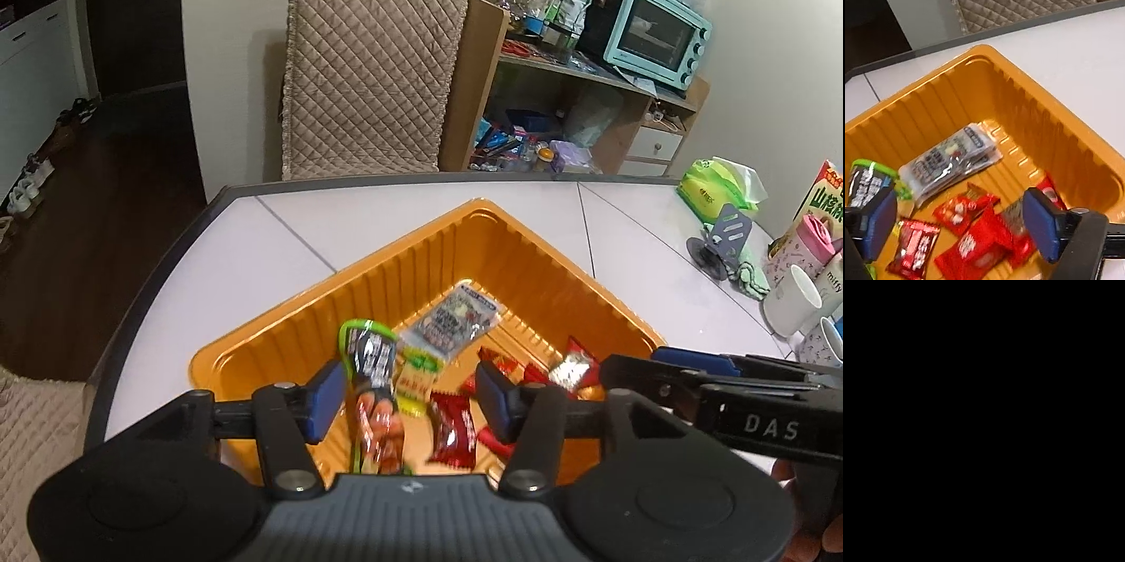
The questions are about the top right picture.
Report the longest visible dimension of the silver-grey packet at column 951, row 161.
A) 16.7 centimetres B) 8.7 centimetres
B
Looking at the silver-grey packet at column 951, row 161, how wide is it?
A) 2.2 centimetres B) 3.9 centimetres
B
